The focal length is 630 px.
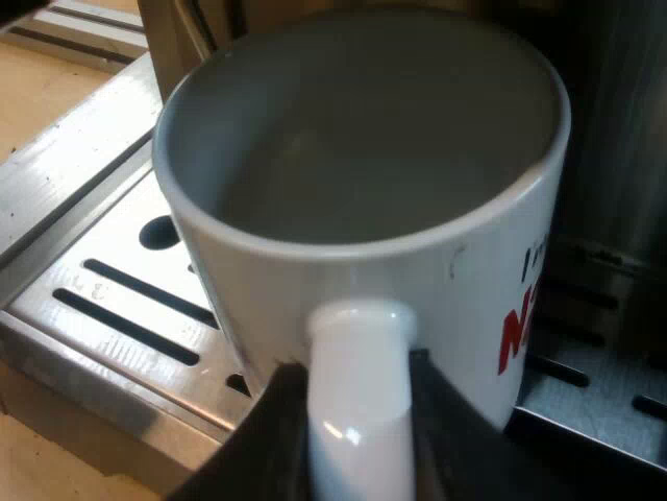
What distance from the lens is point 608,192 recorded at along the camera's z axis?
8.04 inches

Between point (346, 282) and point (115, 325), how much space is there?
13.9cm

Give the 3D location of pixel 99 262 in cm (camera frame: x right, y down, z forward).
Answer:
(-9.2, 0.0, 24.2)

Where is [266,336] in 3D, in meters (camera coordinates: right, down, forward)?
(-0.016, 0.015, 0.131)

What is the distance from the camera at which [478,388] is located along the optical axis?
0.490 ft

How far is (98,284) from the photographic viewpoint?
235 millimetres

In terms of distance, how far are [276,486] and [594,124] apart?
15.7cm

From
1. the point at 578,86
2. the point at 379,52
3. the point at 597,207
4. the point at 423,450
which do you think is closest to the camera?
the point at 423,450

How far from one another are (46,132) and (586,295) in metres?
0.257

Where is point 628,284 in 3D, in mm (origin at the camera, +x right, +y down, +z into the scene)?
(94, 7, 212)

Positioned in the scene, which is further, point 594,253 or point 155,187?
point 155,187

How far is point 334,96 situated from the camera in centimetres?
16.4

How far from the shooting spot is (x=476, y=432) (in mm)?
82

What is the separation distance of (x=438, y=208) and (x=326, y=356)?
0.258 feet

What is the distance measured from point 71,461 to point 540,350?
0.180m

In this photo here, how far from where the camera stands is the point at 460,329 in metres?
0.128

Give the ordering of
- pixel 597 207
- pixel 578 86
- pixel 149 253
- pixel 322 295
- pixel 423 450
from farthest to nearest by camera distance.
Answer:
1. pixel 149 253
2. pixel 597 207
3. pixel 578 86
4. pixel 322 295
5. pixel 423 450

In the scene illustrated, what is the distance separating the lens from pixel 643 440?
175 millimetres

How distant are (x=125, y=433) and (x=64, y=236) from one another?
0.095 meters

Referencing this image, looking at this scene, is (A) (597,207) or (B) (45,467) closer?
(A) (597,207)

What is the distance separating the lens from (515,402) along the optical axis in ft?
0.605

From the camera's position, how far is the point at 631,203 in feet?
0.664

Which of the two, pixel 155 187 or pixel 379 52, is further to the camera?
pixel 155 187
